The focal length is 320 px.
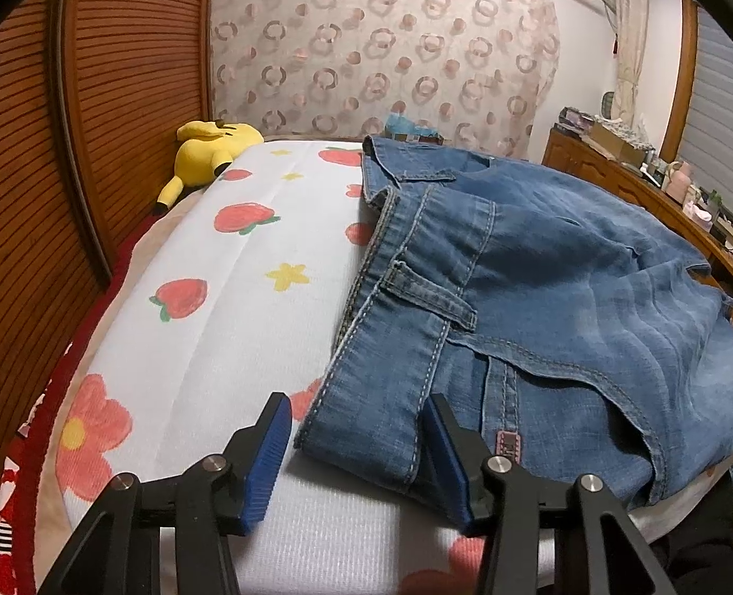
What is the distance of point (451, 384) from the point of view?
131mm

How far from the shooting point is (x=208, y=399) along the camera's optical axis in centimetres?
12.0

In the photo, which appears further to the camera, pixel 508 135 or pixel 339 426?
pixel 508 135

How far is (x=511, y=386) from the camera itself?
13.2cm

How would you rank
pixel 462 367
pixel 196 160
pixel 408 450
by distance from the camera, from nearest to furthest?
pixel 408 450, pixel 462 367, pixel 196 160

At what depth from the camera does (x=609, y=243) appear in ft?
0.661

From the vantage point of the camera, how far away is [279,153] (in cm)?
35.6

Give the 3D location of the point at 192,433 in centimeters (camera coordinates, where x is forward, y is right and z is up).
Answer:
(10.7, -6.9, -5.3)

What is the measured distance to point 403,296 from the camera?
0.150 m

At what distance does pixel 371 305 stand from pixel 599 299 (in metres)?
0.155

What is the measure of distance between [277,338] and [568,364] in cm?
14.2

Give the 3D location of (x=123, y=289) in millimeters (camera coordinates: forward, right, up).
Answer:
(467, -437, 23)

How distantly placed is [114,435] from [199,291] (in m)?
0.093

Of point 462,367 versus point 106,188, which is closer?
point 462,367

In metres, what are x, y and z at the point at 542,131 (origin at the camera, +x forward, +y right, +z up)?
(1.810, 1.221, 1.179)

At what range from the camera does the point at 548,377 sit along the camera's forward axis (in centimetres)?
13.1

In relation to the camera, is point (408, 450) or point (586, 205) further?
point (586, 205)

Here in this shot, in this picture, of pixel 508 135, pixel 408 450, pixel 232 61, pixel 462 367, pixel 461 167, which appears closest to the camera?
pixel 408 450

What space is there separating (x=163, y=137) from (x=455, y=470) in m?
1.014

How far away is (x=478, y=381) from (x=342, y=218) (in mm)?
158

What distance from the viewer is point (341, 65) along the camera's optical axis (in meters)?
1.572

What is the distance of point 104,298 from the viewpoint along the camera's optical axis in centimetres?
45.4

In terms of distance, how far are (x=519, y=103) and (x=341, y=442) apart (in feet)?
7.471
